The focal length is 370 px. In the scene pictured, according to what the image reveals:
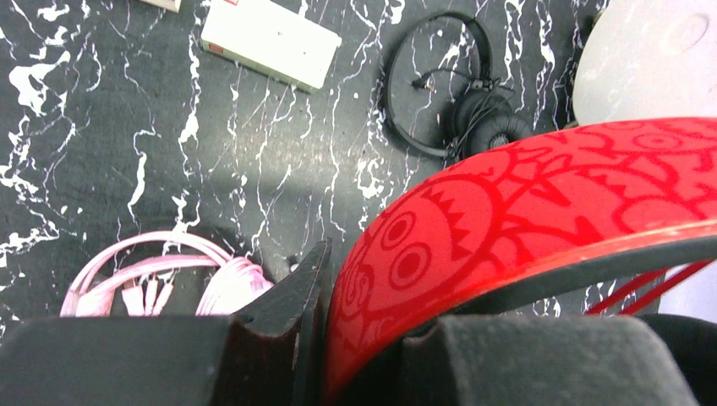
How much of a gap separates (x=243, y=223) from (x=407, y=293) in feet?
1.078

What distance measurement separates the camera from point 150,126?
1.085ft

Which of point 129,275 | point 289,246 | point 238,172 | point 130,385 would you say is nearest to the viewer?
point 130,385

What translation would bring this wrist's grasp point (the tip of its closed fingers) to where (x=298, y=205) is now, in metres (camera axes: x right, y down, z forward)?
(-0.053, -0.018, 0.232)

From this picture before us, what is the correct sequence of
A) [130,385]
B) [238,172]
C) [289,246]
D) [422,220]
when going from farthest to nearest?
[289,246], [238,172], [422,220], [130,385]

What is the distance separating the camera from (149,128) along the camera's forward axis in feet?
1.085

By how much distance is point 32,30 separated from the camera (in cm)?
29.6

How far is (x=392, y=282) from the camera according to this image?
2.51 inches

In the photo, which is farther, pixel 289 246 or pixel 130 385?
pixel 289 246

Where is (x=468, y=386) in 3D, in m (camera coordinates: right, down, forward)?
(0.010, 0.015, 0.031)

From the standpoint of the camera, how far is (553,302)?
0.508m

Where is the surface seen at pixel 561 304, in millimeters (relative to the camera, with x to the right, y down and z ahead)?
(297, 139, 512)

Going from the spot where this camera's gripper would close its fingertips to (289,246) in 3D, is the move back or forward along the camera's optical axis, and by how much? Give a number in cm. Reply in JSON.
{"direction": "forward", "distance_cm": 23.3}

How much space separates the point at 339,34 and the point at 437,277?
0.372 meters

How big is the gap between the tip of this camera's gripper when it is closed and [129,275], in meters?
0.236

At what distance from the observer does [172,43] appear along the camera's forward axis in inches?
12.96

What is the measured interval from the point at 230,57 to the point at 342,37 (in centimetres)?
11.6

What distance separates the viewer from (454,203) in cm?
6.6

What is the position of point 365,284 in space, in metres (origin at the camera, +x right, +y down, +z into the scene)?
(0.003, 0.015, 0.070)

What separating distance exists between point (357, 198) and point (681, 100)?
12.66 inches

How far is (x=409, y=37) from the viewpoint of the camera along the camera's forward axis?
0.401 meters

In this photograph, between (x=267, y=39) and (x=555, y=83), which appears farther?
(x=555, y=83)

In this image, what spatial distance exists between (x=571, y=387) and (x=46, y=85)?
15.92 inches

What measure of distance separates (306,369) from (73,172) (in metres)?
0.339

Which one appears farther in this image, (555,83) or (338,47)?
(555,83)

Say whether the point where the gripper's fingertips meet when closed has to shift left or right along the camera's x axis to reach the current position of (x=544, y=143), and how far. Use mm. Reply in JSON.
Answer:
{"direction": "right", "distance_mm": 37}

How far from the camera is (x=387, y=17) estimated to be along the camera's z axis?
1.283 ft
